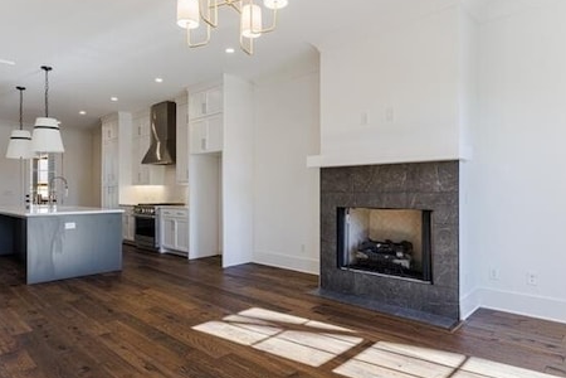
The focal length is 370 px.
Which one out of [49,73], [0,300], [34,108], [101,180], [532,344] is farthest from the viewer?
[101,180]

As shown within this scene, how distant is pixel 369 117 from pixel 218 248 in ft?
12.8

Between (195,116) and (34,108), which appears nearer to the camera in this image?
(195,116)

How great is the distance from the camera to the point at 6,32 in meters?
3.96

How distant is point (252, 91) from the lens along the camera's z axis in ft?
20.3

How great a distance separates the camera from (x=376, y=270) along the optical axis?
416 centimetres

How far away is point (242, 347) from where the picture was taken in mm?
2862

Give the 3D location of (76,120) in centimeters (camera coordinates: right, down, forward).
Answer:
(-518, -171, 899)

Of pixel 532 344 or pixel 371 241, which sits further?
pixel 371 241

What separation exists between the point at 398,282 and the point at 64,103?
7.15 m

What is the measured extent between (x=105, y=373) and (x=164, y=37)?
3.51m

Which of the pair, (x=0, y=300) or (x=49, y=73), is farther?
(x=49, y=73)

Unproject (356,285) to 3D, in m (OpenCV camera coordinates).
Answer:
(0.80, 1.07, 4.18)

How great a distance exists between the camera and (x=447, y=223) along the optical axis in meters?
3.59

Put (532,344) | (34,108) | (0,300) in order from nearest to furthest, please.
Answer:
(532,344), (0,300), (34,108)

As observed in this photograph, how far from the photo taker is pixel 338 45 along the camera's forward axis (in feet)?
14.4

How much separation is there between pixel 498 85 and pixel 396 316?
8.15 feet

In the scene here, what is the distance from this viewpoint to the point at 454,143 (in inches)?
139

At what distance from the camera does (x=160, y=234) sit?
703 cm

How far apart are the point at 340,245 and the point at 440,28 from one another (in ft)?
8.01

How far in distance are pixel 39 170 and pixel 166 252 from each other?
5.41 m

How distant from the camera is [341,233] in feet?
14.4

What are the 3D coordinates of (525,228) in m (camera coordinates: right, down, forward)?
(2.29, 0.38, 3.71)
